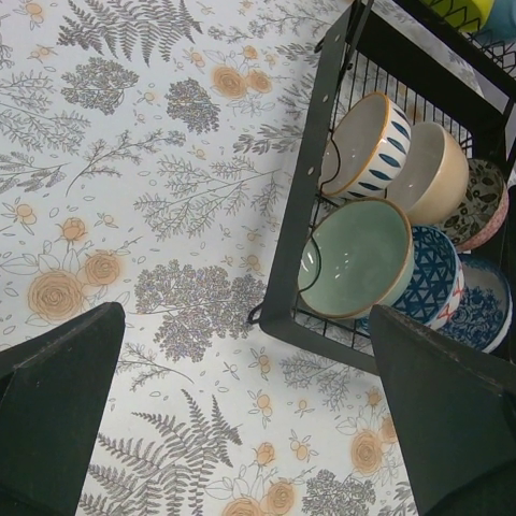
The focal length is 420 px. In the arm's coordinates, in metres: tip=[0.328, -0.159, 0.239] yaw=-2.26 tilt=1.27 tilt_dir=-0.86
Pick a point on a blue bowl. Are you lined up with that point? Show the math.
Blue bowl: pixel (481, 321)
Spot straight below the gripper: (114, 367)
Error right in the picture ≈ 0.339 m
Error up in the picture ≈ 0.057 m
Picture right, in the arm's axes = (cos(yaw), sin(yaw)) = (cos(-2.26), sin(-2.26)) = (-0.636, -0.772)
Picture up, in the arm's axes = (-sin(yaw), cos(yaw)) = (0.772, -0.636)
Move = error right · picture right + error up · picture up = 0.339 · (-0.636, -0.772) + 0.057 · (0.772, -0.636) = (-0.172, -0.298) m
New position = tip + move = (0.328, -0.159) + (-0.172, -0.298) = (0.156, -0.457) m
Length of the move = √((-0.172)² + (-0.298)²) = 0.344 m
Lined up (within 0.02 m)? 0.344 ≥ 0.02, so no
